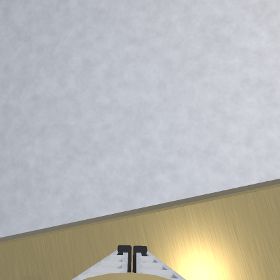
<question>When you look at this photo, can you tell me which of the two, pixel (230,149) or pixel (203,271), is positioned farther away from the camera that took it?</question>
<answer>Pixel (230,149) is further away.</answer>
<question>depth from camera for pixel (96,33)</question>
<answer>I'd estimate 50.2 in.</answer>
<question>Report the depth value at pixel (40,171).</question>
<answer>50.5 in, roughly.</answer>
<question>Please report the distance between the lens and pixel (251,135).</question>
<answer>Estimated at 44.3 in.</answer>
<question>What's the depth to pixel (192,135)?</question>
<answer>Estimated at 45.9 in.</answer>
